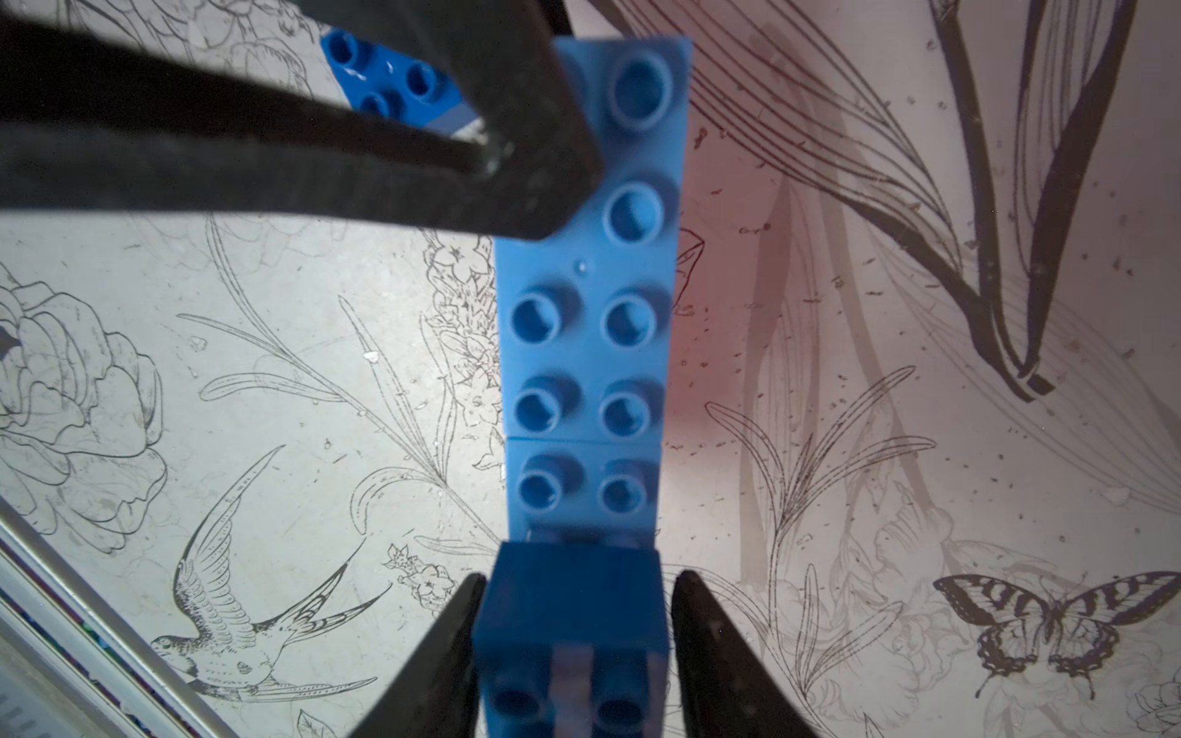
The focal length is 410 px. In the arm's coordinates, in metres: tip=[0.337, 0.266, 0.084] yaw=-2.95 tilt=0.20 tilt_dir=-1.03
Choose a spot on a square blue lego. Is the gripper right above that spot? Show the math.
Square blue lego: at (572, 608)
Spot straight below the gripper: (583, 597)
Error right in the picture ≈ 0.000 m
Error up in the picture ≈ 0.018 m, ignoring height (the point only appears below the landing spot because of the viewpoint)
Picture right, in the arm's axes = (cos(yaw), sin(yaw)) = (cos(-2.95), sin(-2.95)) = (-0.982, -0.190)
Picture up, in the arm's axes = (-sin(yaw), cos(yaw)) = (0.190, -0.982)
Move = error right × picture right + error up × picture up = 0.000 × (-0.982, -0.190) + 0.018 × (0.190, -0.982) = (0.003, -0.018) m
Target = tip + move = (0.337, 0.266) + (0.003, -0.018) = (0.340, 0.248) m
Distance to move = √(0.003² + (-0.018)²) = 0.018 m
Lined up (within 0.02 m)? 0.018 < 0.02, so yes
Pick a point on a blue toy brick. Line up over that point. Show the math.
Blue toy brick: at (587, 357)
Spot straight below the gripper: (583, 597)
Error right in the picture ≈ 0.001 m
Error up in the picture ≈ 0.055 m
Picture right, in the arm's axes = (cos(yaw), sin(yaw)) = (cos(-2.95), sin(-2.95)) = (-0.982, -0.190)
Picture up, in the arm's axes = (-sin(yaw), cos(yaw)) = (0.190, -0.982)
Move = error right × picture right + error up × picture up = 0.001 × (-0.982, -0.190) + 0.055 × (0.190, -0.982) = (0.009, -0.054) m
Target = tip + move = (0.337, 0.266) + (0.009, -0.054) = (0.346, 0.212) m
Distance to move = √(0.009² + (-0.054)²) = 0.055 m
Lined up already (within 0.02 m)? 0.055 ≥ 0.02, so no
